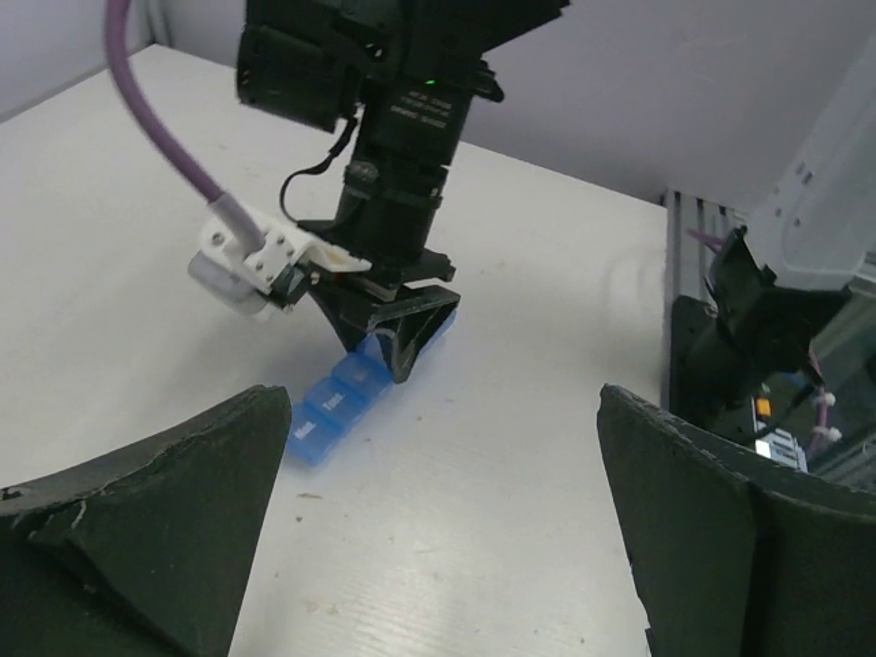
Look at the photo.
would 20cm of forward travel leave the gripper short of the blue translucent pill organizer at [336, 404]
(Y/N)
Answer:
N
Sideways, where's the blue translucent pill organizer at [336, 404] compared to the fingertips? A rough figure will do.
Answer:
7cm left
